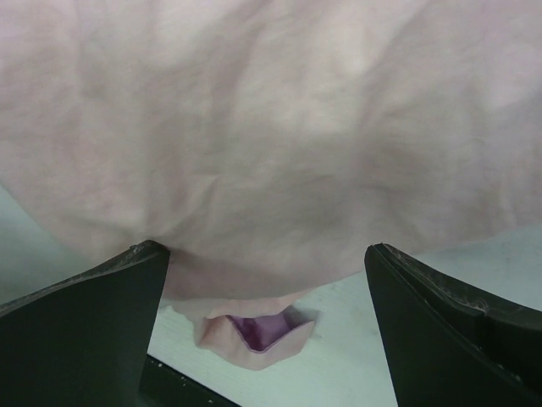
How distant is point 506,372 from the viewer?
0.204ft

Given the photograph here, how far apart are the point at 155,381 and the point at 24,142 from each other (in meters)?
0.290

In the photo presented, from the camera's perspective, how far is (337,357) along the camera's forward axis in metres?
0.298

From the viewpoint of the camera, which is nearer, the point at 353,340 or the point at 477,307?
the point at 477,307

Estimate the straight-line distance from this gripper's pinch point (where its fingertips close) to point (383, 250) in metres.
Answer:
0.047

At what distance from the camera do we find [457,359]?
78 mm

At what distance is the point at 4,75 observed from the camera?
12.6cm

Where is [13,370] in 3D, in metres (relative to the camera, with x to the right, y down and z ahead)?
(-0.044, 0.028, 0.062)

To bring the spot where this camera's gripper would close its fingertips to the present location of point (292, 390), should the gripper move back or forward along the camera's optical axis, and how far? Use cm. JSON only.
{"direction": "forward", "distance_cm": 16.3}

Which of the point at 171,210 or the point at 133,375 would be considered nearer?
the point at 133,375

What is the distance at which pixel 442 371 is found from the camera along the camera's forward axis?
8.5 cm

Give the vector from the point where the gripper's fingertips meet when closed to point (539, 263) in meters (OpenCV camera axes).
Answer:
(0.188, 0.023, 0.101)

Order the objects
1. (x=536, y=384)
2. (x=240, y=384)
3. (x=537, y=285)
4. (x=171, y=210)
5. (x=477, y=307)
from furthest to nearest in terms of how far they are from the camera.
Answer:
(x=240, y=384) → (x=537, y=285) → (x=171, y=210) → (x=477, y=307) → (x=536, y=384)

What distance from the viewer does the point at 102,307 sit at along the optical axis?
0.094 m

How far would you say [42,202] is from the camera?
0.447 ft

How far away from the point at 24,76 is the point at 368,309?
26.0 centimetres

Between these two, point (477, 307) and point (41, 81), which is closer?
point (477, 307)

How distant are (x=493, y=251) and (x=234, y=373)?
0.764ft

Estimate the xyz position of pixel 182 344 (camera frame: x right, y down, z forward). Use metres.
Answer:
(-0.081, 0.129, 0.336)

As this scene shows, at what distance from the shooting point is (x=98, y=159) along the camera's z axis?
133 millimetres

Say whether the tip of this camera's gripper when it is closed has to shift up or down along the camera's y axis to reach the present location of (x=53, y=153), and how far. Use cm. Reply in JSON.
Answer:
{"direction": "up", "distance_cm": 3.6}

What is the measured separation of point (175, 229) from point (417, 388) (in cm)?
9.5

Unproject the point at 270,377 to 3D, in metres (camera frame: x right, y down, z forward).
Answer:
(0.000, 0.150, 0.316)

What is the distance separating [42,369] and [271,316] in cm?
23.5

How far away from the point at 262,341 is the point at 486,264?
17.8 centimetres

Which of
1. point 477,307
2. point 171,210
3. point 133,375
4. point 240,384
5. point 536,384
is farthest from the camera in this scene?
point 240,384

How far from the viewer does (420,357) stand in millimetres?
98
